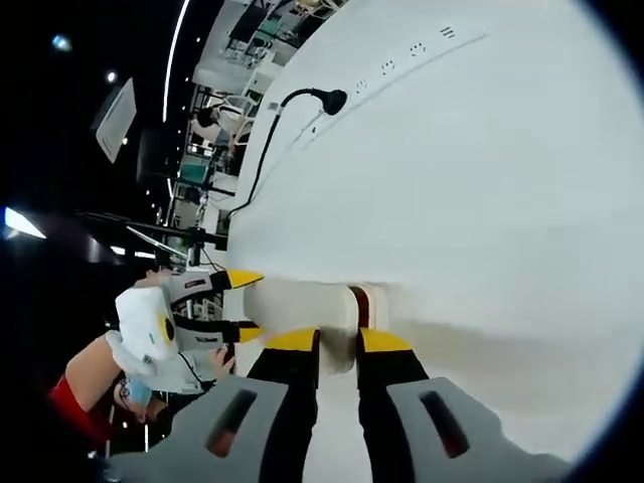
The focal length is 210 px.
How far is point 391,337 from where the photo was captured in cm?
9.8

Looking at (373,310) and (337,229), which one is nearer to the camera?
(373,310)

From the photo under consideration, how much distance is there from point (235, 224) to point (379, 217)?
1.659 ft

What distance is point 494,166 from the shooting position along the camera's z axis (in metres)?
0.094

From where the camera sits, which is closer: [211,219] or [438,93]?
[438,93]

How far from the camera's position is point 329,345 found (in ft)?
0.385

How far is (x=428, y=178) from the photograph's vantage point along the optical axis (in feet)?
0.433

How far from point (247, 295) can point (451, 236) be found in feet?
0.865

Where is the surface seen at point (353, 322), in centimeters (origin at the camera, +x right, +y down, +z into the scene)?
(1.3, 4.9, 11.4)

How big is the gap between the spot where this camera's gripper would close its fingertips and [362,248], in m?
0.064

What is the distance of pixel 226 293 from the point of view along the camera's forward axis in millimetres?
550

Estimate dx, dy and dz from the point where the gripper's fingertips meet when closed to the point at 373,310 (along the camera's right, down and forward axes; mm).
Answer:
(16, -8, 1)

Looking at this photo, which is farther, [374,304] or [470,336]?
[374,304]

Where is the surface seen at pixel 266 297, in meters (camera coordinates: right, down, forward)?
(-0.072, 0.068, 0.220)

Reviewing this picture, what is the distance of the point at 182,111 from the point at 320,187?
6.111 meters

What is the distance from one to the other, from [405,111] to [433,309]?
0.521 feet

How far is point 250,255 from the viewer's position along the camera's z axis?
1.336 ft

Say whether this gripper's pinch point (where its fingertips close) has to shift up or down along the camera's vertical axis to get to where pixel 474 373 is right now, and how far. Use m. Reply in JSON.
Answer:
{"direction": "down", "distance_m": 0.023}

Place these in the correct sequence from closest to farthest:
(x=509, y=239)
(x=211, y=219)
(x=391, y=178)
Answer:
(x=509, y=239) → (x=391, y=178) → (x=211, y=219)

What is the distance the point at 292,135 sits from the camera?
34.9 centimetres

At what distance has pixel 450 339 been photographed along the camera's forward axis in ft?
0.327

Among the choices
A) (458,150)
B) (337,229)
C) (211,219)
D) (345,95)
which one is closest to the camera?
(458,150)

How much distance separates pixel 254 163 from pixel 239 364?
523 mm

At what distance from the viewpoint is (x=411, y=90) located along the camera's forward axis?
0.151 m

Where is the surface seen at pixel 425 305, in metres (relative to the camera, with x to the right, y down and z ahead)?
(0.059, 0.044, 0.119)

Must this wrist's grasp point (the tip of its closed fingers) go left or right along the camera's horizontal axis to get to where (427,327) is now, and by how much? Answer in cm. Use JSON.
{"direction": "right", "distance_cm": 4.8}

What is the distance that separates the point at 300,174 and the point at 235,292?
34.2cm
